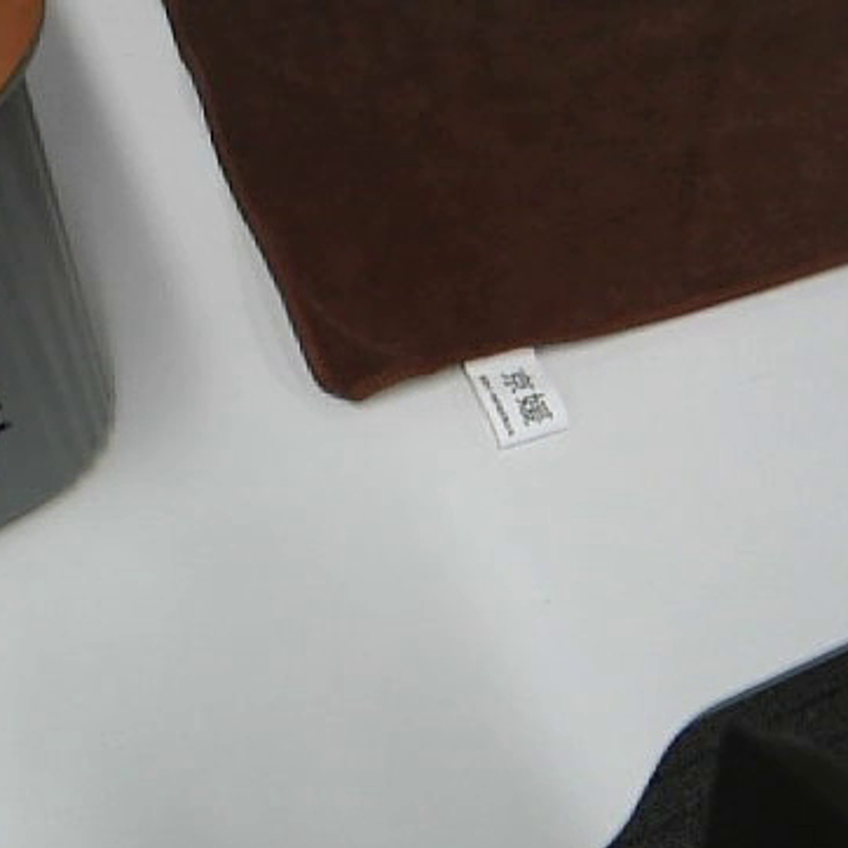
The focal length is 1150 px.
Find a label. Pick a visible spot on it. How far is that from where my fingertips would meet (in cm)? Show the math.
Where the fingertips would meet: at (301, 814), depth ≈ 12.1 cm
Label: at (516, 397), depth ≈ 39.6 cm
Forward = object depth − fingertip depth = 39.6 − 12.1 = 27.5 cm
Right of the fingertips ≈ 7.3 cm
Down from the fingertips ≈ -7.1 cm
Distance = √(forward² + right² + down²) = √(27.5² + 7.3² + (-7.1)²) = 29.3 cm
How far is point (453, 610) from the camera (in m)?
0.365
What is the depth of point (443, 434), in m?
0.392
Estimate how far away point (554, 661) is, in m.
0.356
